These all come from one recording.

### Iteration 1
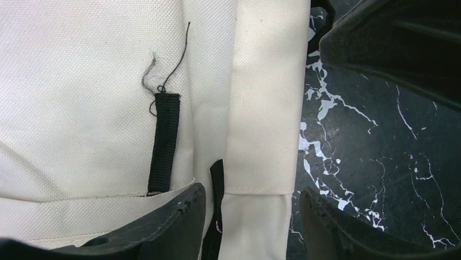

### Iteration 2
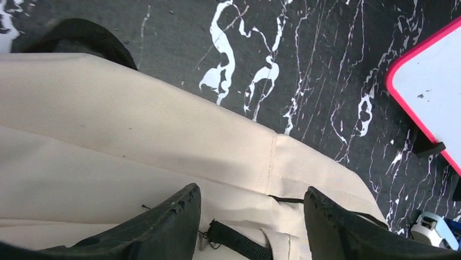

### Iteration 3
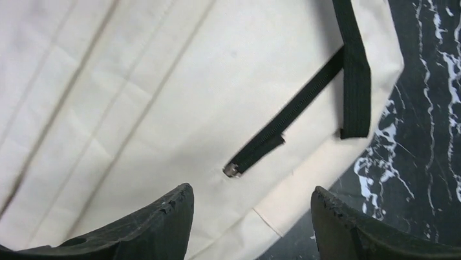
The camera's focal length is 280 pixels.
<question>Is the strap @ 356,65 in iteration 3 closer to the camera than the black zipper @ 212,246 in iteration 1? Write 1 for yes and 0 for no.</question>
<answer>0</answer>
